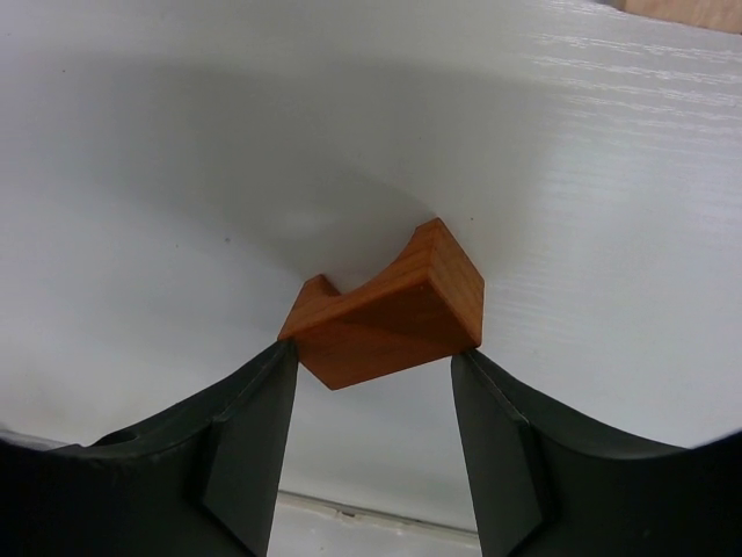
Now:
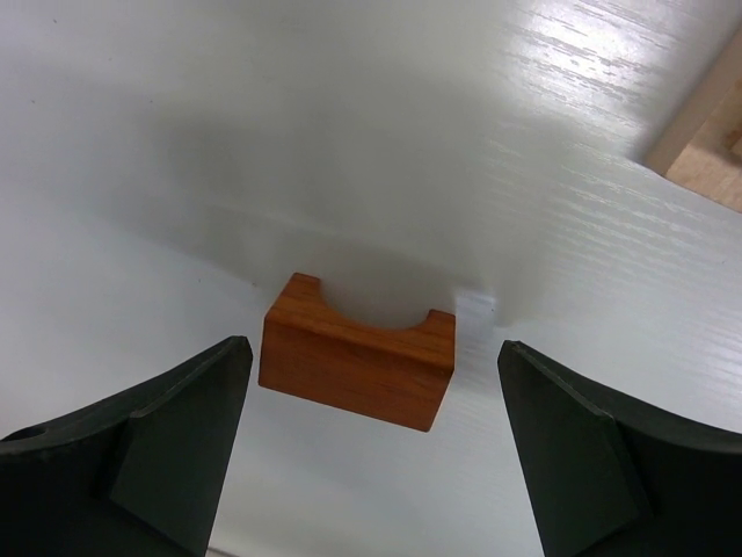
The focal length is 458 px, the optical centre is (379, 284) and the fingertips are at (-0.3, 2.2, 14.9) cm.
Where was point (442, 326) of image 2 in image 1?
[422, 239]
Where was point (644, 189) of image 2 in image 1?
[614, 36]
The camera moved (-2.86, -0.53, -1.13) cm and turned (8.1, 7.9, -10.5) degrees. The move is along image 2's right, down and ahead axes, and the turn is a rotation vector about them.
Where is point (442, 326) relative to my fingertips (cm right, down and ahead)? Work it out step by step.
Match in image 1: (422, 239)
Lens distortion: small
With the camera's turn undone = (422, 239) rotated by (-8.1, -7.9, 10.5) degrees = (360, 306)
Parallax in x = 360 - 442 = -82 px
Pixels from centre = 360 - 379 = -19 px
Depth = (focal length * move right - pixels from centre * move ahead) / parallax = (458 * (-2.86) - (-19) * (-1.13)) / (-82) = (-1309.88 - 21.47) / (-82) = -1331.35 / (-82) = 16.2 cm
Right of the camera = (x - centre x) * depth / focal length = (442 - 379) * 16.2 / 458 = 2.2 cm
Down from the camera = (y - centre y) * depth / focal length = (326 - 284) * 16.2 / 458 = 1.5 cm
Offset = (right, down, depth) - fingertips = (2.2, 1.5, 16.2) - (-0.3, 2.2, 14.9) = (2.5, -0.7, 1.3) cm
Would the fingertips close on that exact spot? maybe
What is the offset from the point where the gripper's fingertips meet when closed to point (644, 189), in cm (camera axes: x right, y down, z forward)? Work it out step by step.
Match in image 1: (614, 36)
Lens distortion: small
With the camera's turn undone = (614, 36) rotated by (-8.1, -7.9, 10.5) degrees = (559, 161)
Parallax in x = 559 - 644 = -85 px
Pixels from centre = 559 - 379 = 180 px
Depth = (focal length * move right - pixels from centre * move ahead) / parallax = (458 * (-2.86) - 180 * (-1.13)) / (-85) = (-1309.88 - (-203.4)) / (-85) = -1106.48 / (-85) = 13.0 cm
Right of the camera = (x - centre x) * depth / focal length = (644 - 379) * 13.0 / 458 = 7.5 cm
Down from the camera = (y - centre y) * depth / focal length = (189 - 284) * 13.0 / 458 = -2.7 cm
Offset = (right, down, depth) - fingertips = (7.5, -2.7, 13.0) - (-0.3, 2.2, 14.9) = (7.8, -4.9, -1.9) cm
Would the fingertips close on that exact spot? no
